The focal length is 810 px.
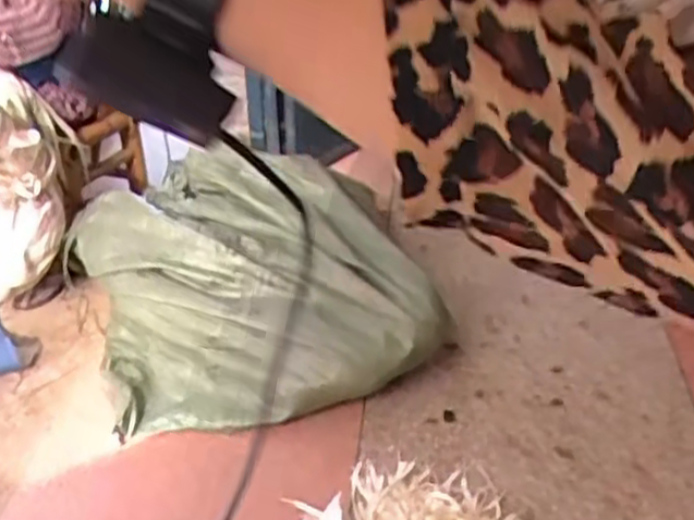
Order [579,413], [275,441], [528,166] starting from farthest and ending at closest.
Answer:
[579,413] → [275,441] → [528,166]

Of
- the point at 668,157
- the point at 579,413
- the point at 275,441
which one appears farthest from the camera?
the point at 579,413

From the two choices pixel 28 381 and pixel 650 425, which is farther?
pixel 28 381

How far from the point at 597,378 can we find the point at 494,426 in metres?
0.226

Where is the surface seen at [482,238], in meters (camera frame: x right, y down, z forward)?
(0.056, -0.009, 0.343)

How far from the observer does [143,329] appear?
1.449 metres

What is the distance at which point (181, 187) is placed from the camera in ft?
5.231

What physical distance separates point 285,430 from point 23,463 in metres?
0.439

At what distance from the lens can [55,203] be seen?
163.5 centimetres

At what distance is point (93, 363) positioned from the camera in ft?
4.816

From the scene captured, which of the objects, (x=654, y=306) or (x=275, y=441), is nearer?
(x=654, y=306)

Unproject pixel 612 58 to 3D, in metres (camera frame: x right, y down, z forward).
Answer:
(0.090, -0.069, 0.281)

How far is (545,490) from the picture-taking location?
123.4 centimetres

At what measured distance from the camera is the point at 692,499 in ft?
3.985

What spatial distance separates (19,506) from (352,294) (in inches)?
24.49

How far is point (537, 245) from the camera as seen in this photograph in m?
0.326

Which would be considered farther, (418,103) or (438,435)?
(438,435)

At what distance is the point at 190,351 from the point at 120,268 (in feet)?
0.666

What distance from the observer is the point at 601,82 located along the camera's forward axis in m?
0.272

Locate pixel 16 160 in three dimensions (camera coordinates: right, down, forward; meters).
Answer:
(-0.602, -0.182, 1.452)

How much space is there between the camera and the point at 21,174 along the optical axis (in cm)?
146.7

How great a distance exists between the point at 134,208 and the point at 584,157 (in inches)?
52.45

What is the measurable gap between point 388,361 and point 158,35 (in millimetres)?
1021
